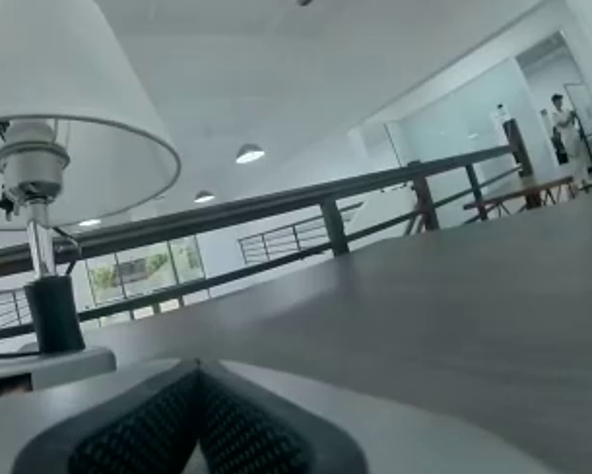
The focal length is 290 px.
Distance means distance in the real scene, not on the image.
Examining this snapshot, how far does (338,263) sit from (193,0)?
335.5 centimetres

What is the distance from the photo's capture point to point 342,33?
400.0 centimetres

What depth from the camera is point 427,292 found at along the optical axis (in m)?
0.453

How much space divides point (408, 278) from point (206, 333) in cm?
38.4

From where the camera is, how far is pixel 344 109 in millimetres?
4517

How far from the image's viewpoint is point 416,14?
3.183 m

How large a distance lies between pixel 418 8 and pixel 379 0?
60.1 cm

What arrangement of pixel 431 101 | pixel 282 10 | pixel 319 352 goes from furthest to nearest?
pixel 431 101 > pixel 282 10 > pixel 319 352

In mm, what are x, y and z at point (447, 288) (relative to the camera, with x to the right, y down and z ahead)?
(225, 76, 441)

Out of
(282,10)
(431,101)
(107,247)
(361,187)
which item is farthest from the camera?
(431,101)

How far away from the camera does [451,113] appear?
4.788 meters

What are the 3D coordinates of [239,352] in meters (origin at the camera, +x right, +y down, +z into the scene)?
(-0.072, 0.162, 0.396)

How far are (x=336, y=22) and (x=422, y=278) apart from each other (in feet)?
15.456

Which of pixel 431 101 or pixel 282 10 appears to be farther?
pixel 431 101

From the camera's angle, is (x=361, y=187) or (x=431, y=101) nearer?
(x=361, y=187)

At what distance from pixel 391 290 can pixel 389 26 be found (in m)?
4.286

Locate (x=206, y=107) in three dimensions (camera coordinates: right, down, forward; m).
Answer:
(-1.558, -2.413, 4.940)

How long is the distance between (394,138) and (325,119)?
1311 millimetres

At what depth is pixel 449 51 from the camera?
3.118m

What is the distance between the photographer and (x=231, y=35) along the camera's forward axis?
133.70 inches

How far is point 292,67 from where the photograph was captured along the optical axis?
185.94 inches

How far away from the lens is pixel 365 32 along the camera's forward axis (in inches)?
147.60

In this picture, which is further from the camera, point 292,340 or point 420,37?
point 420,37
